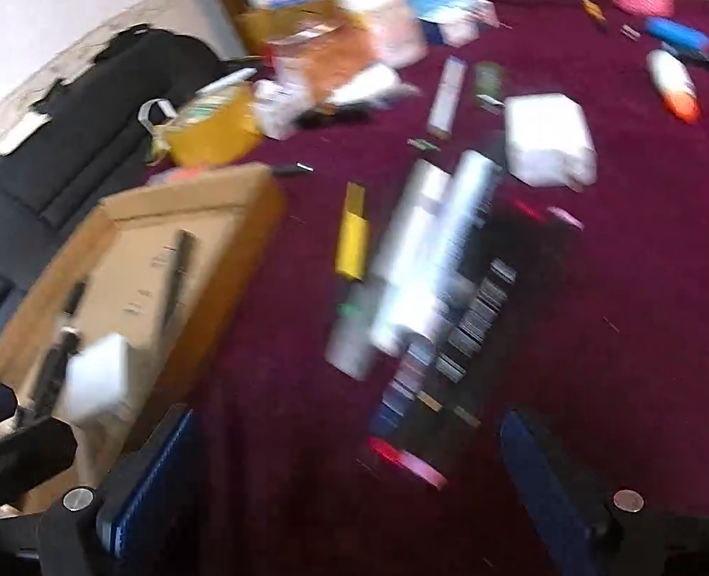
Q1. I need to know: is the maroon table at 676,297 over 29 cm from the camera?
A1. No

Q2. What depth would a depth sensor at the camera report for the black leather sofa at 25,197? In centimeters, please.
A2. Approximately 91.3 cm

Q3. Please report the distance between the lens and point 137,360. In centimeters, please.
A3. Approximately 22.9 cm

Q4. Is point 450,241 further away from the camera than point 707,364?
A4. Yes

